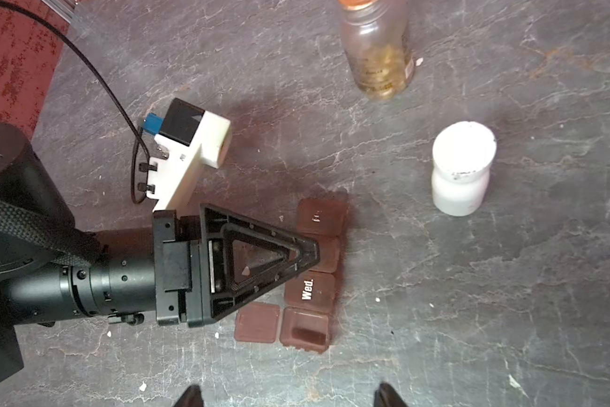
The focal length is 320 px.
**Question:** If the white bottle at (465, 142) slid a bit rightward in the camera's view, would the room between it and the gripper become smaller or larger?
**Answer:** Larger

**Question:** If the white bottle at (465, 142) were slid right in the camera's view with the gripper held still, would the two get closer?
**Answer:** No

